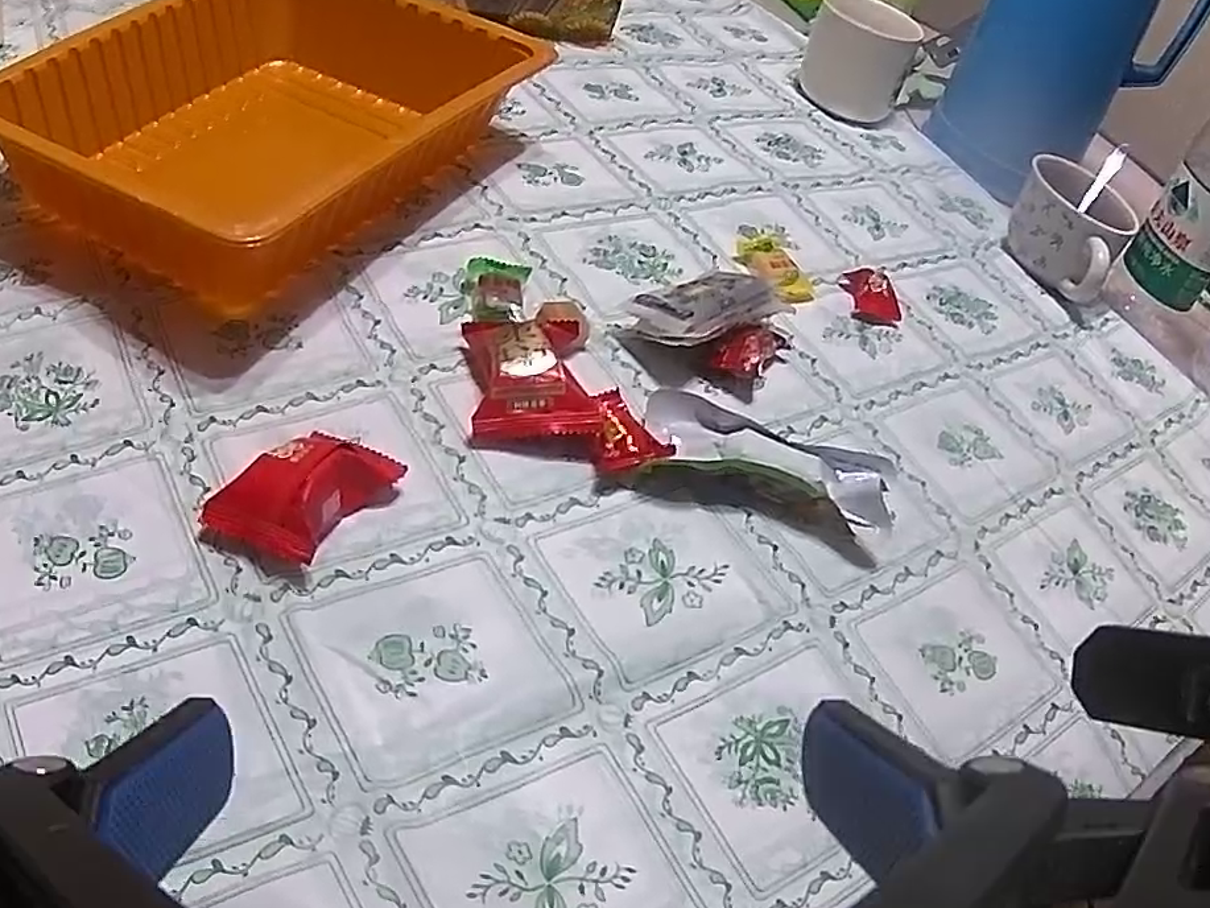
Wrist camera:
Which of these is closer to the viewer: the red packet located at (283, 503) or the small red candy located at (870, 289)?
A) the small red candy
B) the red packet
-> B
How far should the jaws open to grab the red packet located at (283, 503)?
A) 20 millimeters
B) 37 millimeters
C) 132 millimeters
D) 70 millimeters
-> B
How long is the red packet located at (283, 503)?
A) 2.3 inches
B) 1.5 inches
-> A
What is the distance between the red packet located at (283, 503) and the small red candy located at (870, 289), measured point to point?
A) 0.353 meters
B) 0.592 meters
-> A
